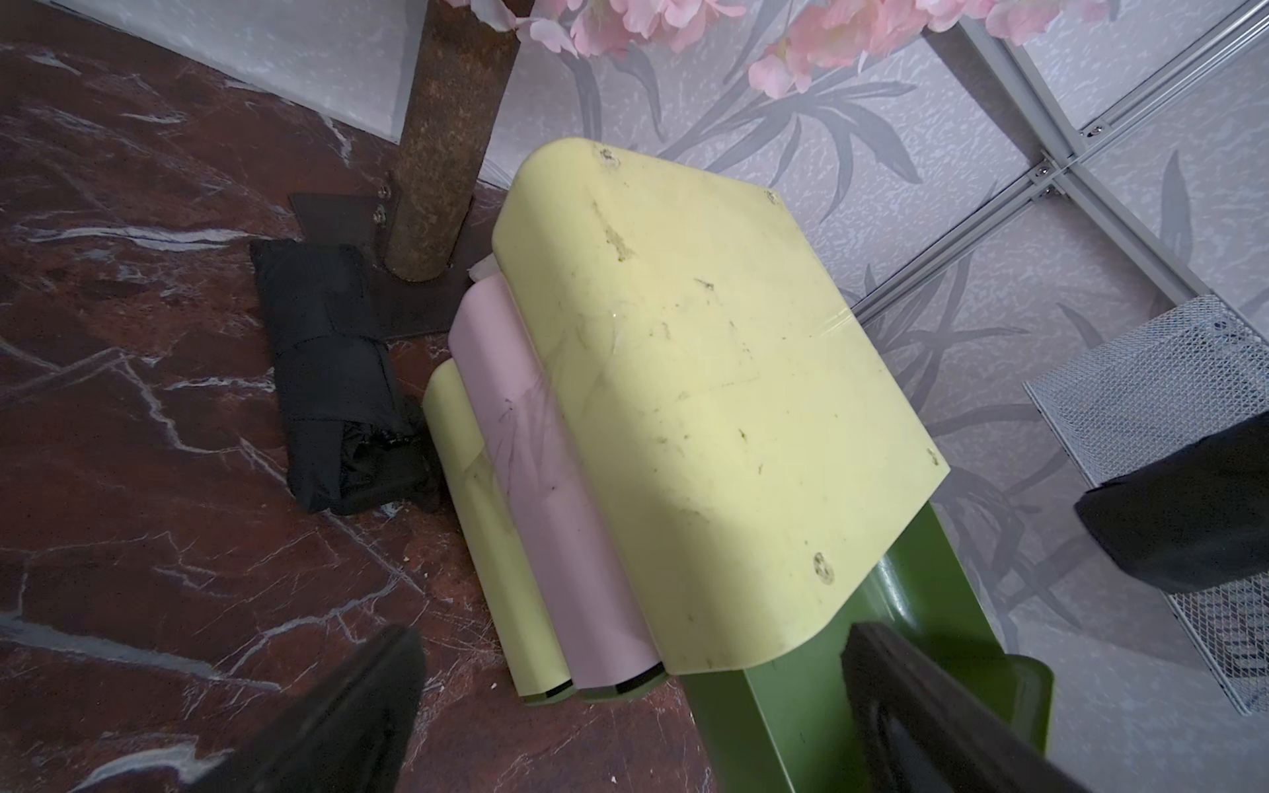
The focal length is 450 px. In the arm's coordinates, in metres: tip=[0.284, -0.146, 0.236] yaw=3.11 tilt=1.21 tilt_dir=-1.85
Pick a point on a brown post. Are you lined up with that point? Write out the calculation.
Brown post: at (464, 64)
Going straight down, the gripper lands at: (413, 720)
Error right in the picture ~ -0.090 m (measured in the arm's xy plane; from this camera angle, the point appears right of the landing spot)
Error up in the picture ~ 0.274 m
Picture right, in the arm's axes = (cos(yaw), sin(yaw)) = (cos(3.11), sin(3.11)) = (-1.000, 0.032)
Picture up, in the arm's axes = (-sin(yaw), cos(yaw)) = (-0.032, -1.000)
Move = error right * picture right + error up * picture up = -0.090 * (-1.000, 0.032) + 0.274 * (-0.032, -1.000) = (0.081, -0.277) m
New position = tip + move = (0.284, -0.146) + (0.081, -0.277) = (0.365, -0.423) m
Length of the move = sqrt(0.081**2 + (-0.277)**2) = 0.289 m
Lined up (within 0.02 m)? 0.289 >= 0.02, so no
